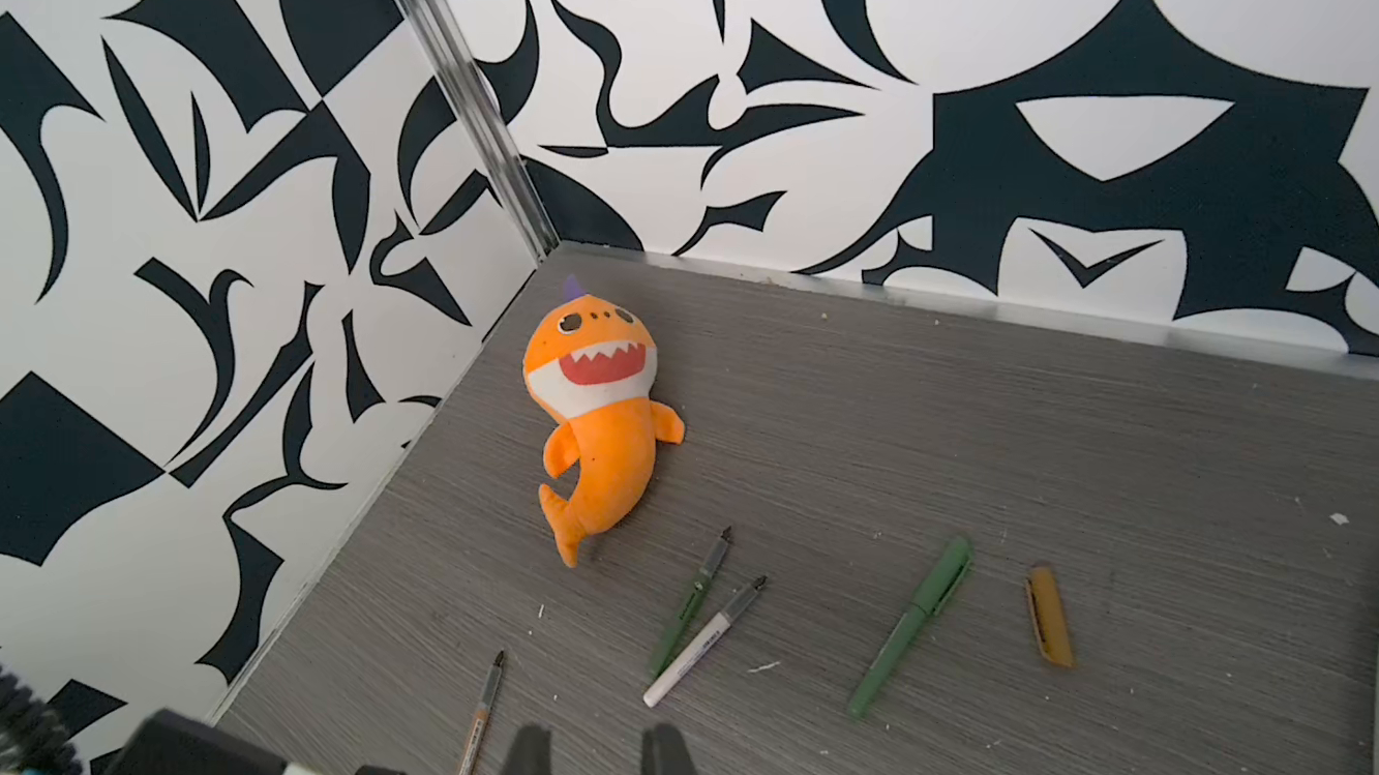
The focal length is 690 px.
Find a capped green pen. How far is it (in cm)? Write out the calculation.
Location: (911, 627)
Edges: (853, 717), (968, 539)
Size in pixels = √((968 - 853)² + (717 - 539)²) = 212 px
True size ≈ 13.8 cm
Depth = focal length × true size / size in pixels = 690 × 13.8 / 212 = 44.9 cm
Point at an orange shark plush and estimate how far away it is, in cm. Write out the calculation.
Location: (601, 434)
Edges: (555, 308), (630, 512)
Size in pixels = √((630 - 555)² + (512 - 308)²) = 217 px
True size ≈ 18.3 cm
Depth = focal length × true size / size in pixels = 690 × 18.3 / 217 = 58.2 cm
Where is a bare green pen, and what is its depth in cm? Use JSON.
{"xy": [692, 599], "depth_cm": 53.0}
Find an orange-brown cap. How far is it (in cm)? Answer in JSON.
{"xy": [1048, 615], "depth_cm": 43.7}
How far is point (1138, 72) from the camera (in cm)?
44.7
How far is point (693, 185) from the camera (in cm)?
72.9
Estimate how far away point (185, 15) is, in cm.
57.0
